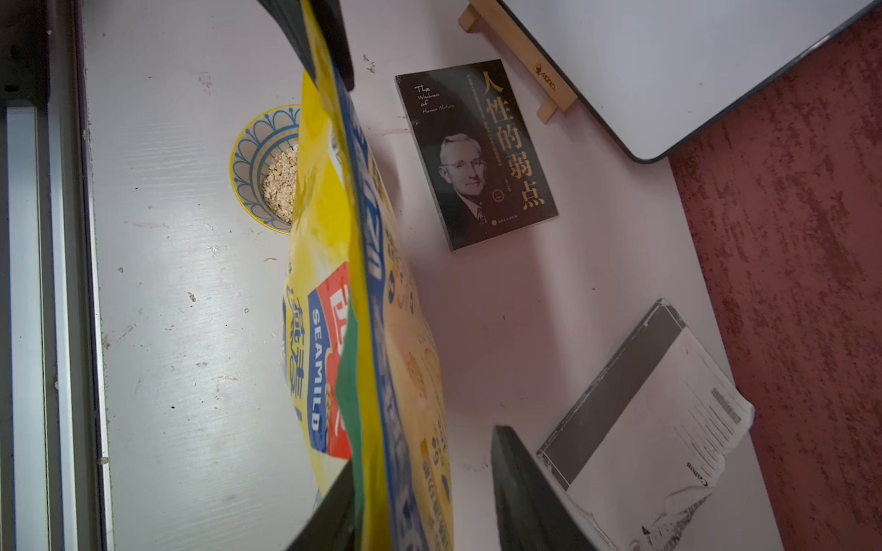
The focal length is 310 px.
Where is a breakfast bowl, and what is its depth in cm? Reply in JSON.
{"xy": [271, 134], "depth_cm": 29.5}
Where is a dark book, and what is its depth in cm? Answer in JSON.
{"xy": [488, 182], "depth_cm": 37.3}
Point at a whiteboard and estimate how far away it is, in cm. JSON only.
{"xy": [659, 64], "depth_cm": 32.7}
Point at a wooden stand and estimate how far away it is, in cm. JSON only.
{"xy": [525, 54], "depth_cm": 37.1}
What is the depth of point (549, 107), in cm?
40.6
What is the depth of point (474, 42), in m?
0.418
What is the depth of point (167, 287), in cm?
29.3
